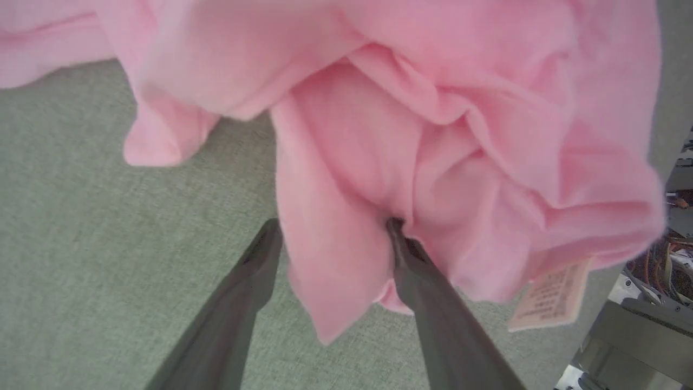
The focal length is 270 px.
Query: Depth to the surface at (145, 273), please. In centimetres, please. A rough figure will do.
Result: 12 cm
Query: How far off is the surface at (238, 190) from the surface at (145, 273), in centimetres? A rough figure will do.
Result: 6 cm
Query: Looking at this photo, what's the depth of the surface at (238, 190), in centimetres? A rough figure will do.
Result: 12 cm
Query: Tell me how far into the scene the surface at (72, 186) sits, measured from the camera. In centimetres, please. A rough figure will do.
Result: 12 cm
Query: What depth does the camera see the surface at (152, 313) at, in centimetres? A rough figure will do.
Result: 12 cm
